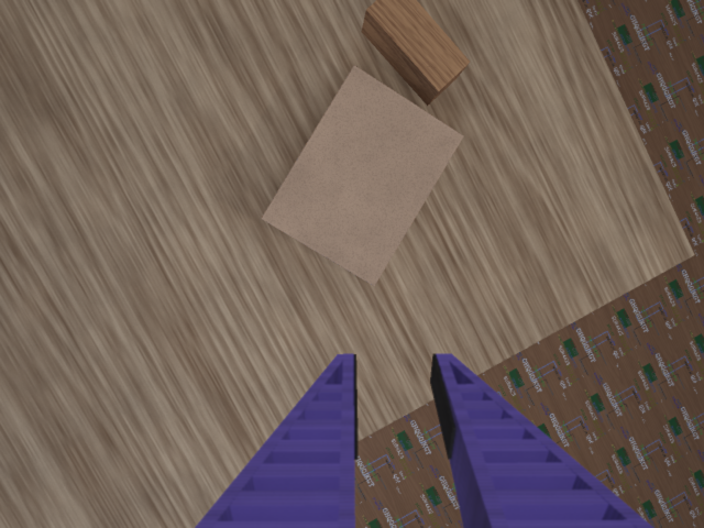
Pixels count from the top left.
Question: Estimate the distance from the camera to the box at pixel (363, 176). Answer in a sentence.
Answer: In camera coordinates, the box at pixel (363, 176) has a depth of 0.368 m.

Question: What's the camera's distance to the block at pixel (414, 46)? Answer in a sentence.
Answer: Relative to the camera, the block at pixel (414, 46) sits at a depth of 0.368 m.

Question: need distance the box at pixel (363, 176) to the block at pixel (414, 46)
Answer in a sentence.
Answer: The box at pixel (363, 176) and the block at pixel (414, 46) sit about 0.119 m from each other.

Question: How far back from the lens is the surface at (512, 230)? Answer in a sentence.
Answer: The range from the camera to the surface at (512, 230) is 0.417 m.

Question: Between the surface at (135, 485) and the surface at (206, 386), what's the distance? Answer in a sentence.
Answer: The segment joining the surface at (135, 485) and the surface at (206, 386) has a length of 0.109 m.

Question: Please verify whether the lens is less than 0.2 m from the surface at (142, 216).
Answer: no

